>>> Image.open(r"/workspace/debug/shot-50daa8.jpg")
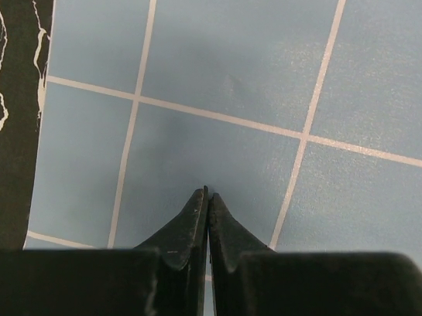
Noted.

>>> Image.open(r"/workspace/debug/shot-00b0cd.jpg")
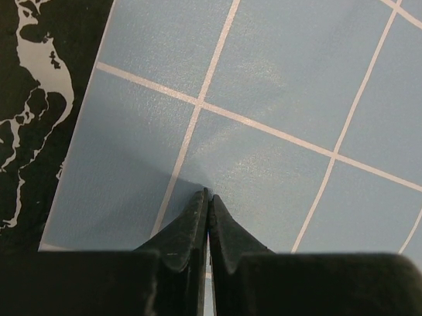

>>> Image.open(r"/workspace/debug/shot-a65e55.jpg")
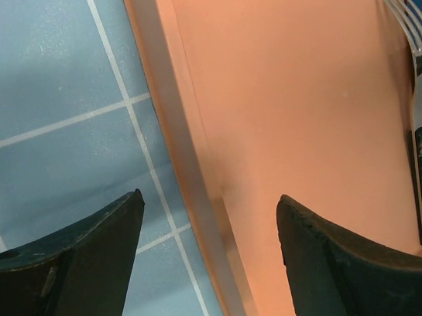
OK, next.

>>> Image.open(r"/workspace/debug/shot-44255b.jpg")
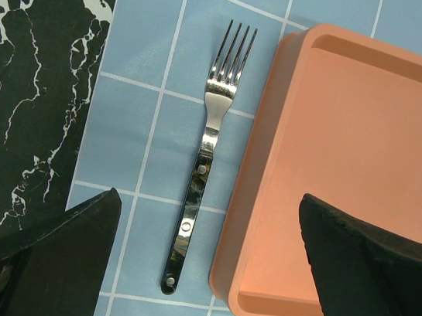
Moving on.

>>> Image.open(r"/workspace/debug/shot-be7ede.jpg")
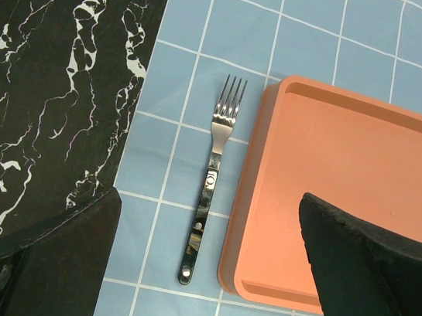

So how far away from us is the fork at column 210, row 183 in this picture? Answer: 303 mm
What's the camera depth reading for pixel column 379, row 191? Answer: 337 mm
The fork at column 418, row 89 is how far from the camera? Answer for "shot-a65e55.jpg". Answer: 208 mm
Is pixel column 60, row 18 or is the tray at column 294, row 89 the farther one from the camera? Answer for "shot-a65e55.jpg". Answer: the tray at column 294, row 89
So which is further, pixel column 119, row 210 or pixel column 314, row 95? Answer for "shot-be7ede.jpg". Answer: pixel column 314, row 95
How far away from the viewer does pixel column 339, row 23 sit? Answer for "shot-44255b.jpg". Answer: 255 mm
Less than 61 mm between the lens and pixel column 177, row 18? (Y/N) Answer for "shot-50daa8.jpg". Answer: N
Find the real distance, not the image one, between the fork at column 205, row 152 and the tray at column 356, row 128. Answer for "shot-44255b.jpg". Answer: 128 mm
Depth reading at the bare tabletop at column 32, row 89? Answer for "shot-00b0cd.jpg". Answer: 120 mm
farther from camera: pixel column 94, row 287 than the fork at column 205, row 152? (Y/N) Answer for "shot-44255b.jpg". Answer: N
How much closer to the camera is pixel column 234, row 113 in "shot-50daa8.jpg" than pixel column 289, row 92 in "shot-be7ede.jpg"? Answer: 179 mm
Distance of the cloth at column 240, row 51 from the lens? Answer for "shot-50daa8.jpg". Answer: 143 mm
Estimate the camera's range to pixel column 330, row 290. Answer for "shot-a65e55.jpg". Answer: 81 mm
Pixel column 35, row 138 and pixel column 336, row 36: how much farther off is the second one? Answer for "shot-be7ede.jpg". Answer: 86 mm
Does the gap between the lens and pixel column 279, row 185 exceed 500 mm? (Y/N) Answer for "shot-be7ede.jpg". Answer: N
